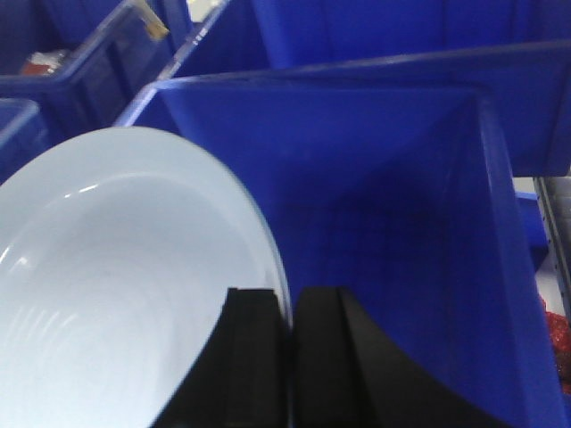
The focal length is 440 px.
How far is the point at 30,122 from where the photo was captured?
48.1cm

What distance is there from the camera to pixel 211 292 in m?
0.15

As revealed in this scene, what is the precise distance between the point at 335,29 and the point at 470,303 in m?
0.57

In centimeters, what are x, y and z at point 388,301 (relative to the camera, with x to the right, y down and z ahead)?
(10.7, 10.7, 45.9)

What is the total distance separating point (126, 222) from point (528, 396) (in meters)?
0.21

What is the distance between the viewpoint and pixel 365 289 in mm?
474

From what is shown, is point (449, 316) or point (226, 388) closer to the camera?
point (226, 388)

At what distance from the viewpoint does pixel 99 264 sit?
166 millimetres

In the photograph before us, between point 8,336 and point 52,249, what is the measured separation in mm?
39

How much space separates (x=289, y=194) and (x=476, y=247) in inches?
10.23

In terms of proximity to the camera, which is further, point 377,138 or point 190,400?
point 377,138

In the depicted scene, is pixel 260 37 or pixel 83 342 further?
pixel 260 37

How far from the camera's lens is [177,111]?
1.678 ft

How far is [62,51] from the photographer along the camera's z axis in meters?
1.02

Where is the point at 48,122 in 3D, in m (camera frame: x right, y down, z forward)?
(-0.287, -0.093, 0.537)

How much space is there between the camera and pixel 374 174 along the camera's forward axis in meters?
0.51

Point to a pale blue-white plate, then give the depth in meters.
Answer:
(116,286), 0.164 meters

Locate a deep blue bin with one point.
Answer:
(401,223)

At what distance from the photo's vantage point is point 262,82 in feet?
1.56
